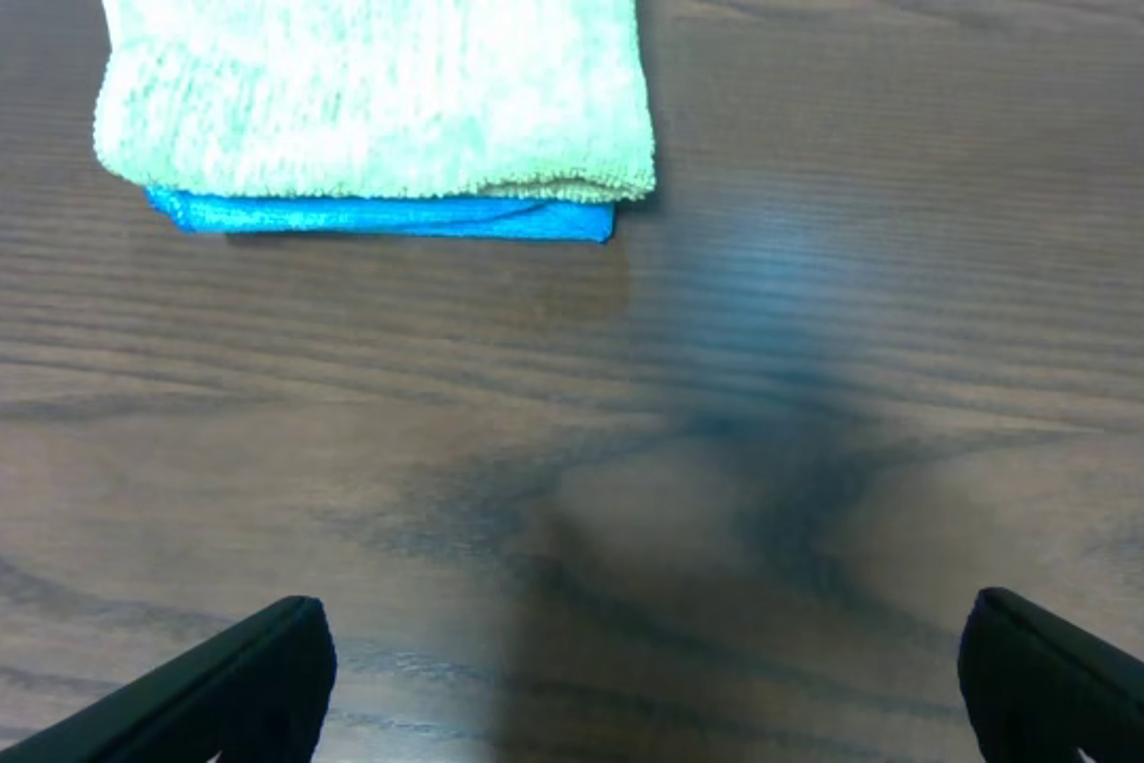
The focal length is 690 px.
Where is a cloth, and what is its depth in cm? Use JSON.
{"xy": [371, 98], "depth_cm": 20.6}
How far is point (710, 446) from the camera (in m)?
0.210
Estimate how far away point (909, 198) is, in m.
0.249
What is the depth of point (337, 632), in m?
0.187
